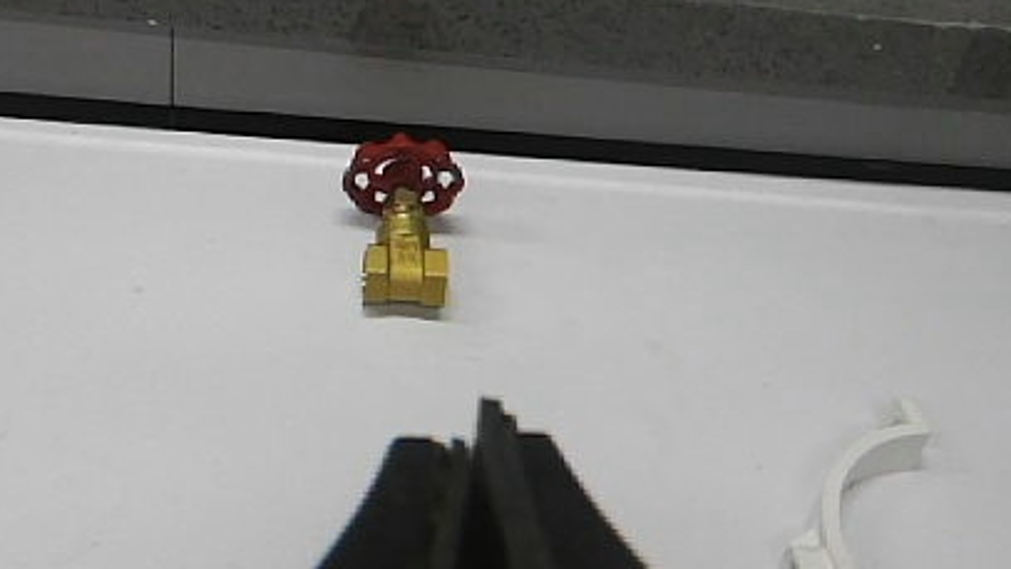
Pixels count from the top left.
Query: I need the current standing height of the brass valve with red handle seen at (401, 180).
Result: It stands 3.9 cm high.
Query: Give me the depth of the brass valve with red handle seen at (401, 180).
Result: 52.8 cm, roughly.
